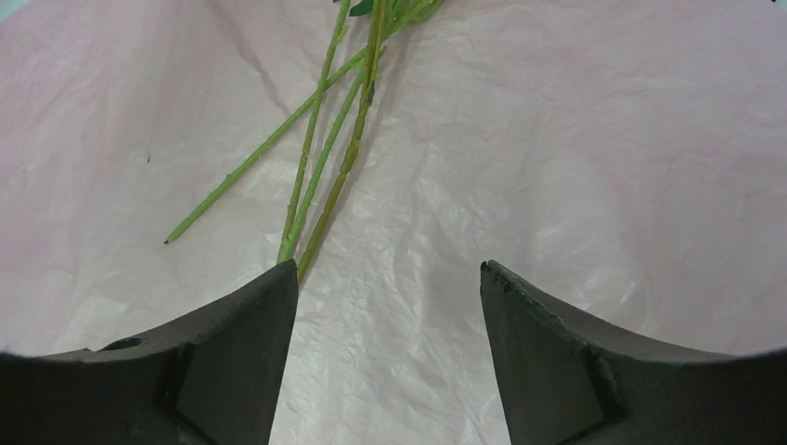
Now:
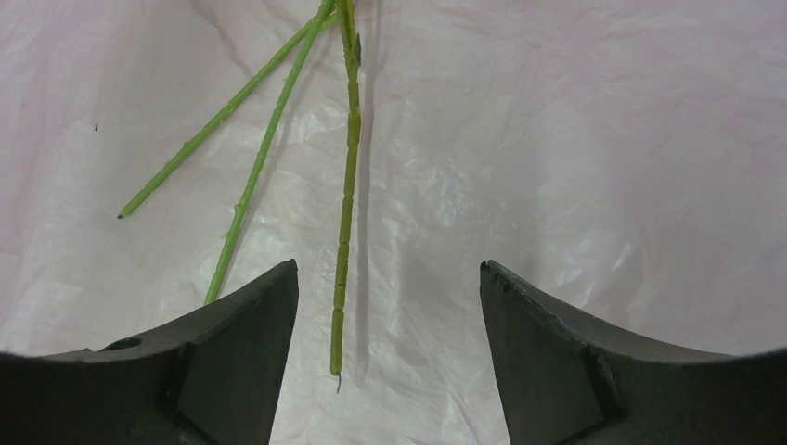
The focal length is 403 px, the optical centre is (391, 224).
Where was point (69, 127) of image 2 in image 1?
[123, 157]
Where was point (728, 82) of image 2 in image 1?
[722, 139]
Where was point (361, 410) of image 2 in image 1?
[384, 427]
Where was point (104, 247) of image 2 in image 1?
[150, 267]
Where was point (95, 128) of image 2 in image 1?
[147, 159]
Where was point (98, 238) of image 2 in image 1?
[146, 260]
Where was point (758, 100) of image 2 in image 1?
[750, 156]
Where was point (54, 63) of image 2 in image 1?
[113, 100]
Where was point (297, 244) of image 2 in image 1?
[328, 271]
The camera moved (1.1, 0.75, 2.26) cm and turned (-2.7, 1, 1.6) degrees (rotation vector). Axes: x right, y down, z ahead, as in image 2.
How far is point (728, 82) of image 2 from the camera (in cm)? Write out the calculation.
Match in image 1: (722, 139)
Lens distortion: small
Corrected for the turn = (722, 139) rotated by (2.7, -1, -1.6) degrees = (711, 111)
Disparity in y = 111 − 82 = 29 px
Pixels from centre = 111 − 224 = -113 px
Depth = (focal length × move down − pixels from centre × move ahead) ÷ disparity = (403 × 0.75 − (-113) × 2.26) ÷ 29 = (302.25 − (-255.38)) ÷ 29 = 557.63 ÷ 29 = 19.2 cm
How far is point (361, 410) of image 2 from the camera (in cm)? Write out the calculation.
Match in image 1: (384, 427)
Lens distortion: small
Corrected for the turn = (384, 427) rotated by (2.7, -1, -1.6) degrees = (382, 404)
Disparity in x = 382 − 361 = 21 px
Pixels from centre = 382 − 391 = -9 px
Depth = (focal length × move right − pixels from centre × move ahead) ÷ disparity = (403 × 1.1 − (-9) × 2.26) ÷ 21 = (443.3 − (-20.34)) ÷ 21 = 463.64 ÷ 21 = 22.1 cm
